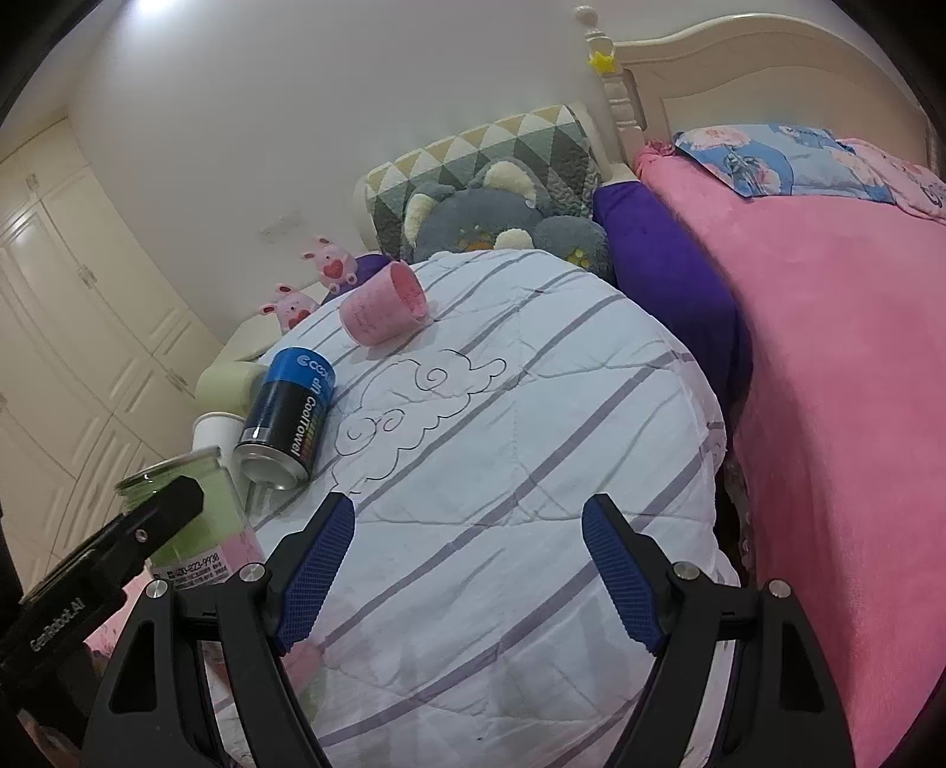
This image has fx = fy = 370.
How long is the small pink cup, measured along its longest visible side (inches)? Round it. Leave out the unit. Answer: 3
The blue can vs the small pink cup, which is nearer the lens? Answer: blue can
